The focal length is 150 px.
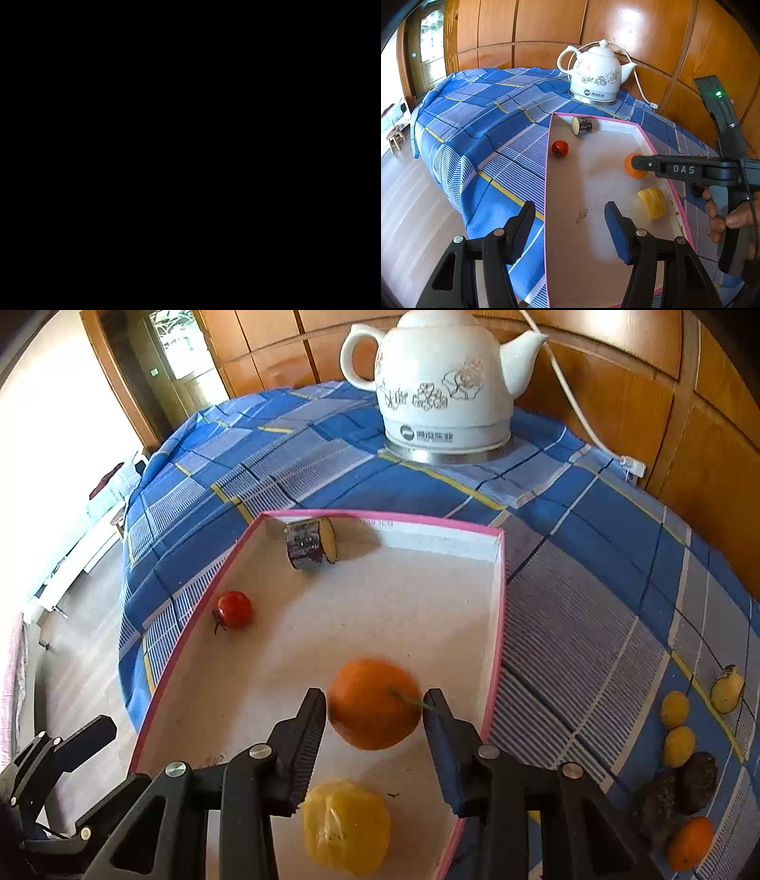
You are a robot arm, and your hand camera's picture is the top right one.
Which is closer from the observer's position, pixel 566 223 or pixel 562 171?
pixel 566 223

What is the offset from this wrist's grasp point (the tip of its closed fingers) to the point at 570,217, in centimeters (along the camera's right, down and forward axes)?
(0.2, 2.7, 3.6)

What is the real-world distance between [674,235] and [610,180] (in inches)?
5.42

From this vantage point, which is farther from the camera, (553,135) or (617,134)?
(617,134)

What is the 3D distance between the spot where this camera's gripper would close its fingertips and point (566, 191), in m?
0.06

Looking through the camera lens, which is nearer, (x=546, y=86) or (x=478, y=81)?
(x=546, y=86)

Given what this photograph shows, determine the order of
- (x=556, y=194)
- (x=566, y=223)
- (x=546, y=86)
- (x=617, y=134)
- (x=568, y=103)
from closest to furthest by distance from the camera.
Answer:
(x=566, y=223) → (x=556, y=194) → (x=617, y=134) → (x=568, y=103) → (x=546, y=86)

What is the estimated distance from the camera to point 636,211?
0.595ft

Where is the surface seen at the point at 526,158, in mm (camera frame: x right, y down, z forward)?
(-66, -11, 221)

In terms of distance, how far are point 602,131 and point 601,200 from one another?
161 mm

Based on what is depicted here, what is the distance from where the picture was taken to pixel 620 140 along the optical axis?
0.28 meters

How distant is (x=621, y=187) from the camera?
0.673 feet

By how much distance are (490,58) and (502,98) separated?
26.61 inches

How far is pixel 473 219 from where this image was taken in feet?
0.52

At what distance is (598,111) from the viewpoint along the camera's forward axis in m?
0.36

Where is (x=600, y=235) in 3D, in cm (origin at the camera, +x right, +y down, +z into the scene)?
(3.7, 8.2, 15.6)

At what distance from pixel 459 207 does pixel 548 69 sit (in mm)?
668

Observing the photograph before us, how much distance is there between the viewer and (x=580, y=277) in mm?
120

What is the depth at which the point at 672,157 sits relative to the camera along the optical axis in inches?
4.15

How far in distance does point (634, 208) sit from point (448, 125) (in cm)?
43.2

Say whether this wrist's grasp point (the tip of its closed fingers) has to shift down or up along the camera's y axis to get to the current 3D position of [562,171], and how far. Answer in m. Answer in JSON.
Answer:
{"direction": "up", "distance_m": 0.026}

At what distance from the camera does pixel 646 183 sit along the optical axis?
0.22m

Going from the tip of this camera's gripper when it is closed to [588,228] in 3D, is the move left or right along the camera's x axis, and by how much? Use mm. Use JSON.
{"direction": "right", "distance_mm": 22}

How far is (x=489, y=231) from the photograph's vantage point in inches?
5.98

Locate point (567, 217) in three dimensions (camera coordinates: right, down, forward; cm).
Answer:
(-0.2, 6.2, 16.5)

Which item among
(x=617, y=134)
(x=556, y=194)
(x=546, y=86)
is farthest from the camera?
(x=546, y=86)

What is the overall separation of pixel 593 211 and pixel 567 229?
0.04m
